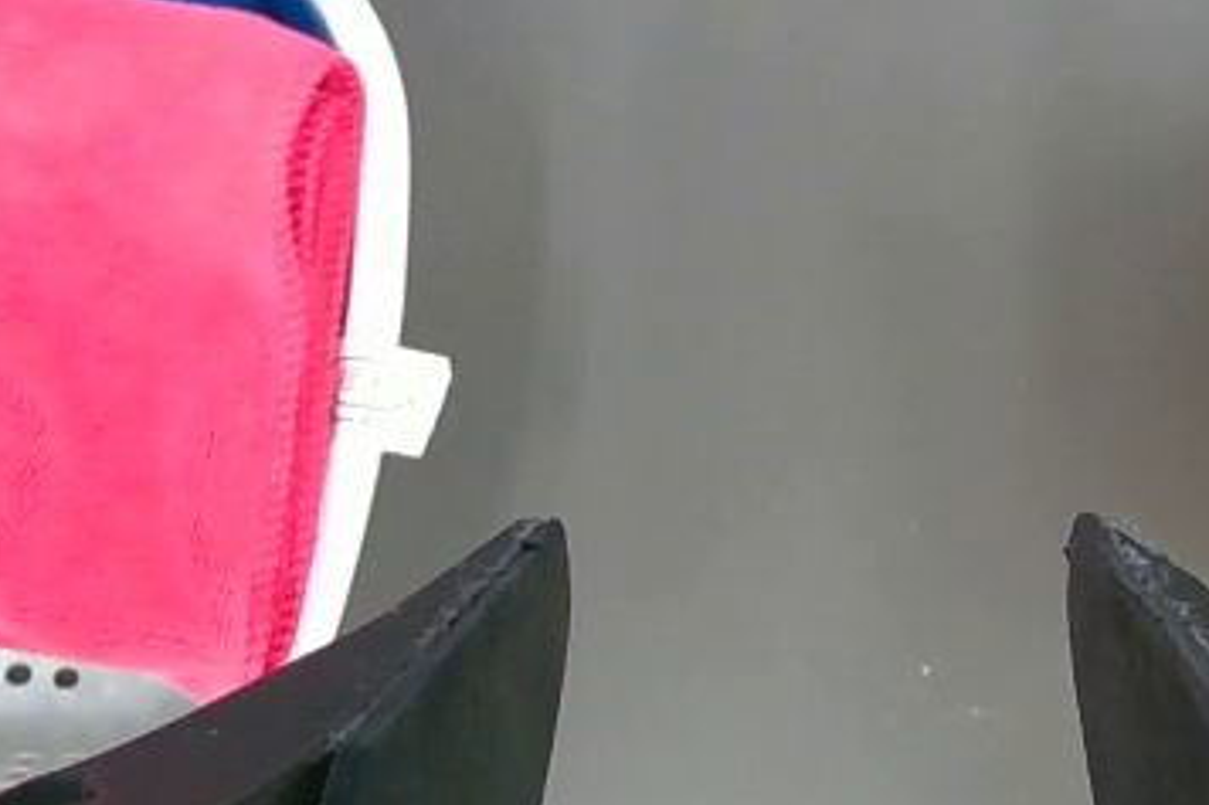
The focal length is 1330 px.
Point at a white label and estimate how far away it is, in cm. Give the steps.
Location: (392, 392)
Edge pixels: (380, 447), (400, 347)
Span in the image = √((400 − 380)² + (447 − 347)²) = 102 px
Physical span ≈ 2.4 cm
Depth = focal length × physical span / span in the image = 1330 × 2.4 / 102 = 31.3 cm
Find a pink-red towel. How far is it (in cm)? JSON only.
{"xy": [28, 222], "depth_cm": 28.7}
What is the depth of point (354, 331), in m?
0.309
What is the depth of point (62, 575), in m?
0.283
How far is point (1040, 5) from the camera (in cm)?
47.0
